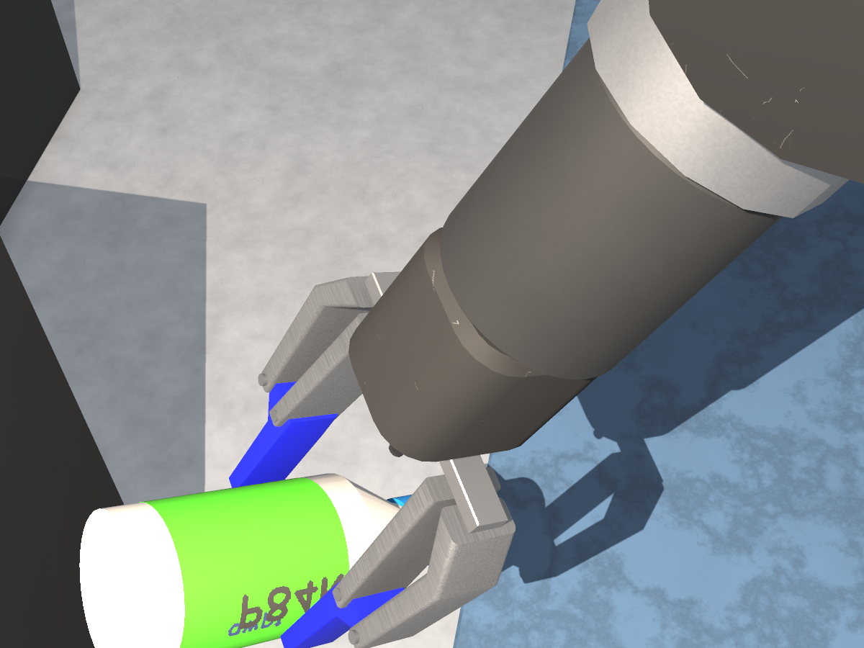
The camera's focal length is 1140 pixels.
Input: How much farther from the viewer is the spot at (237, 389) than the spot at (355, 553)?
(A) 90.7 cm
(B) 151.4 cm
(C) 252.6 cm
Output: B
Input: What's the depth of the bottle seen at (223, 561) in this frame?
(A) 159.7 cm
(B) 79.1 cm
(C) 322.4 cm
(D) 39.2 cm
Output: D
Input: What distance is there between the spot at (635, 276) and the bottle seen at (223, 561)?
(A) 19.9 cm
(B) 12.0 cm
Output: A
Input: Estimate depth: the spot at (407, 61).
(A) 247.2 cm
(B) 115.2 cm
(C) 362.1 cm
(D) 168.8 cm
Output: A
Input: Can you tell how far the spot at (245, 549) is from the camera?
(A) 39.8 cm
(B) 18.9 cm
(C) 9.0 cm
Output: A
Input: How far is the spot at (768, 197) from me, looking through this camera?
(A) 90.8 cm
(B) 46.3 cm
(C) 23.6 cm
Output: C
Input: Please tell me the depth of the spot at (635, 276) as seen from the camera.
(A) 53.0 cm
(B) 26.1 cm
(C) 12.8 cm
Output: B
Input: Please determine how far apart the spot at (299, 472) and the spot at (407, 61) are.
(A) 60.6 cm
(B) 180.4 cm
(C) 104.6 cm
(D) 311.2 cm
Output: C
